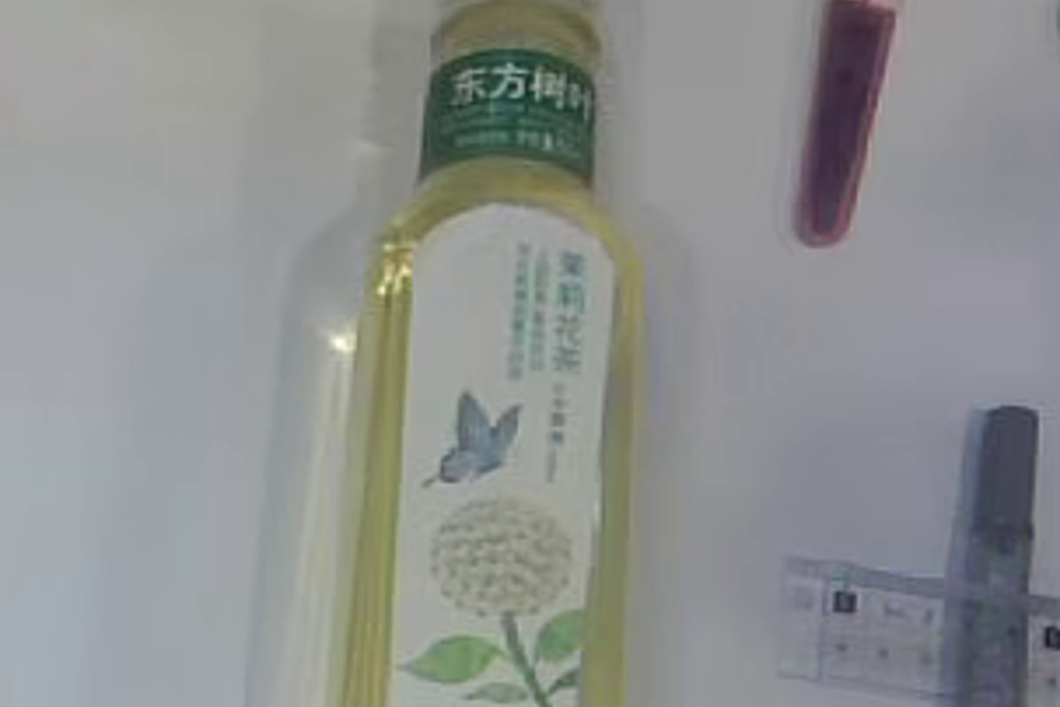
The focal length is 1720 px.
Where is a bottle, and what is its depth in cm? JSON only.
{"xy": [484, 631], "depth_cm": 33.9}
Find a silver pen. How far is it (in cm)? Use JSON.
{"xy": [998, 554], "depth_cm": 41.1}
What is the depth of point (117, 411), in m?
0.41
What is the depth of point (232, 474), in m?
0.41
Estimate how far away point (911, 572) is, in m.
0.42
